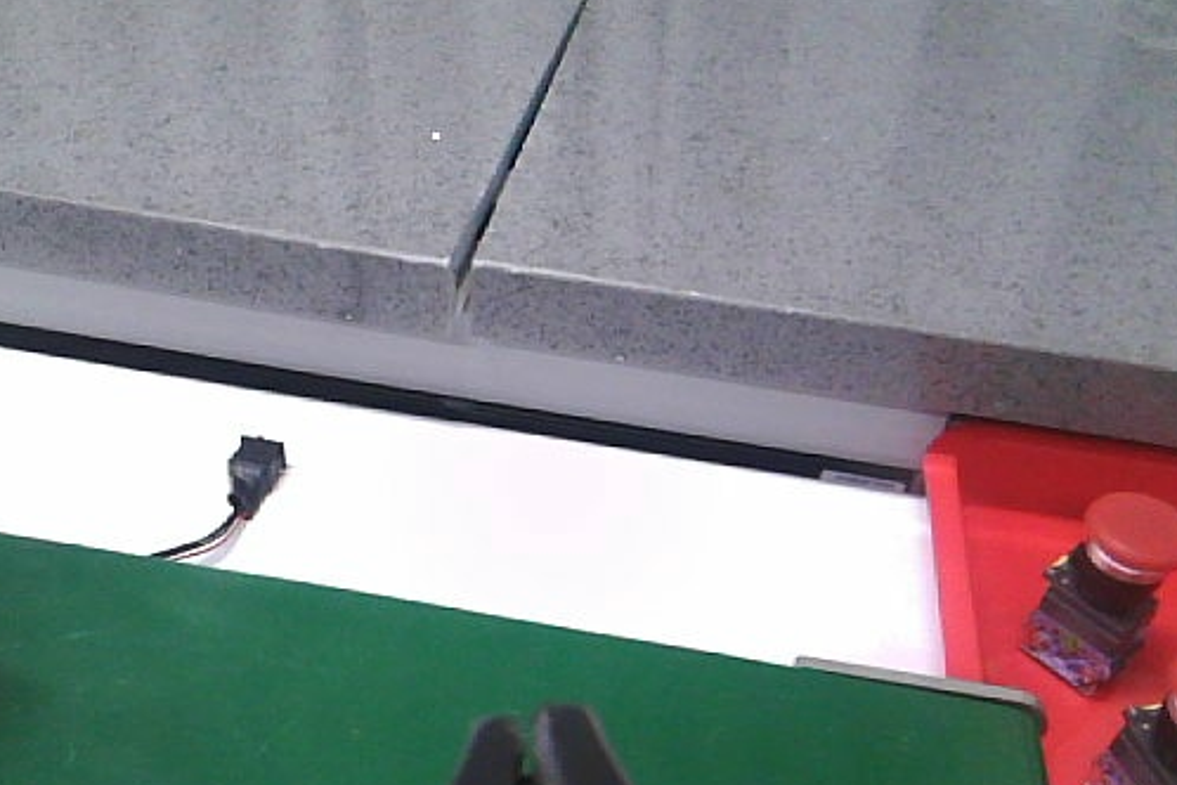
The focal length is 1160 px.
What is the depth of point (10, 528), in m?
0.50
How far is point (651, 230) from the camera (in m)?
0.52
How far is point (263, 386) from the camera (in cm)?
57.3
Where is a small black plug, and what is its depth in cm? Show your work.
Location: (258, 462)
Opposite edges: (234, 506), (271, 440)
Size in pixels = √((271 − 234)² + (506 − 440)²) = 76 px
True size ≈ 3.5 cm
Distance from the camera = focal length × true size / size in pixels = 1160 × 3.5 / 76 = 53.4 cm
